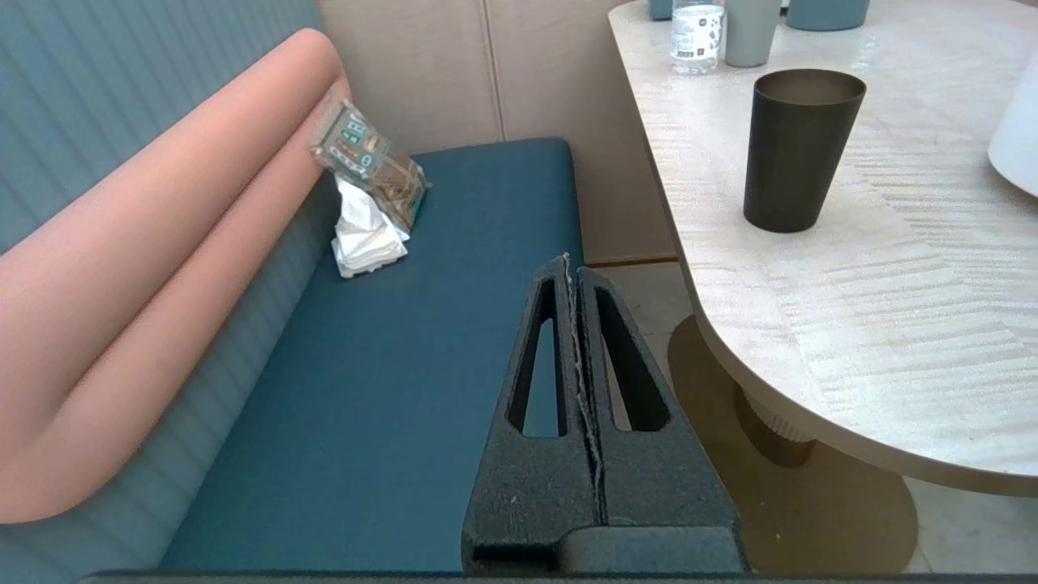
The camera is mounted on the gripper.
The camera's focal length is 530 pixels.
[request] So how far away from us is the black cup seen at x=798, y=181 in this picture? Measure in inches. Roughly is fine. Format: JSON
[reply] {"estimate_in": 17}
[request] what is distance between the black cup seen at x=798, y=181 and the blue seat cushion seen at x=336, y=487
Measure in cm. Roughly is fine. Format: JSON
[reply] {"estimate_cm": 65}
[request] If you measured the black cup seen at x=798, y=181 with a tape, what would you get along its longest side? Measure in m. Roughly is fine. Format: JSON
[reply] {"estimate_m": 0.13}
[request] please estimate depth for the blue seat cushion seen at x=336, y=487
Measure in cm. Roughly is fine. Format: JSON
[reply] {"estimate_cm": 70}
